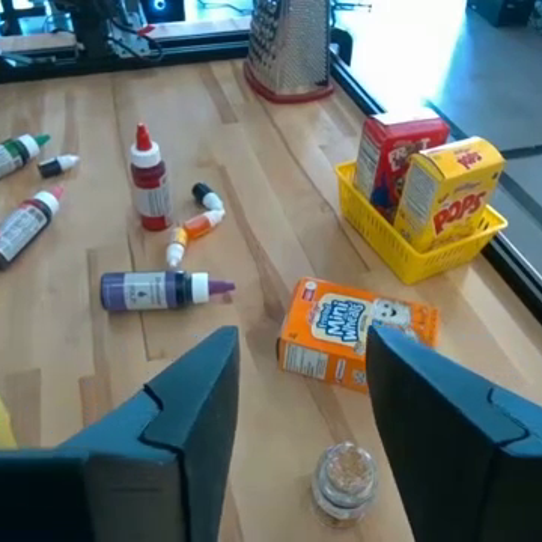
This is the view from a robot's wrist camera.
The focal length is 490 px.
Input: Does the small jar at <344, 481> lie left or right of the jaws?
(1) left (2) right
Output: (2)
Input: Suppose you drive the end effector forward by 8.6cm. Would you still come up short of the small jar at <344, 481>?
(1) Yes (2) No
Output: (1)
Input: In the eye-in-hand camera, how far vertically is the small jar at <344, 481> from the gripper's approach line?
(1) 17.4cm down (2) 17.4cm up
Output: (1)
